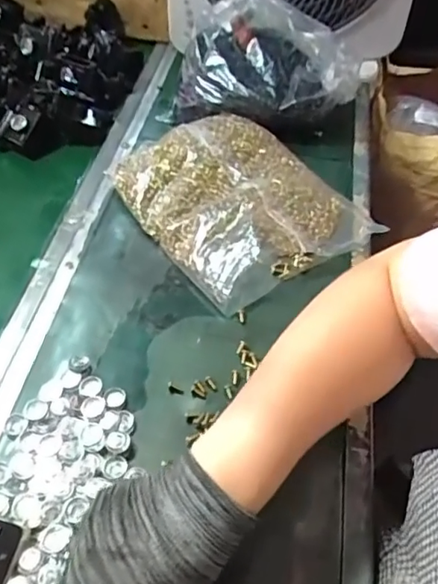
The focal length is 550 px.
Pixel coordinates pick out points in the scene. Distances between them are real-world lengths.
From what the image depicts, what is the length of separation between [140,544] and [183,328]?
0.222m

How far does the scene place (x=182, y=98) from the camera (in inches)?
26.90

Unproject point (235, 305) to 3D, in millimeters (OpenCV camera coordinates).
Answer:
(15, 12, 513)

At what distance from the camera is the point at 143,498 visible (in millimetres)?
328

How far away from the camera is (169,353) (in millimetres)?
484

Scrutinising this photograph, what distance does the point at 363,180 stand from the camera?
0.628 meters

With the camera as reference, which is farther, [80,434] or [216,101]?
[216,101]

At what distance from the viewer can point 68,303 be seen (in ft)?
1.640

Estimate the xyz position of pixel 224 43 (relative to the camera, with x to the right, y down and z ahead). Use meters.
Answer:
(0.007, -0.311, 0.678)

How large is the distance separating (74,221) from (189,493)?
34.7cm

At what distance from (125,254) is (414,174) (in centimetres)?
42.8

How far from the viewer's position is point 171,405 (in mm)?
454

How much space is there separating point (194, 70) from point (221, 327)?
1.139 feet

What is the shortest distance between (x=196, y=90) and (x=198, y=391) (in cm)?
39.2

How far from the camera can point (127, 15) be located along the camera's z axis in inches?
32.19

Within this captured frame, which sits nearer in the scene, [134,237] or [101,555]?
[101,555]

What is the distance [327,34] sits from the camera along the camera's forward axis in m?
0.650

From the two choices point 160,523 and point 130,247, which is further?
point 130,247

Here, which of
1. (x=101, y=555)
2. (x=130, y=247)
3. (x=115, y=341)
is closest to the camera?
(x=101, y=555)

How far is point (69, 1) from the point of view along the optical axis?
0.822m

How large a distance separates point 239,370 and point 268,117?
0.332 metres

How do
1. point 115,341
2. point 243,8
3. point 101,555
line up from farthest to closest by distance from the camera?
point 243,8, point 115,341, point 101,555

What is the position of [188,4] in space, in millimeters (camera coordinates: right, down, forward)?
(-41, -382, 719)
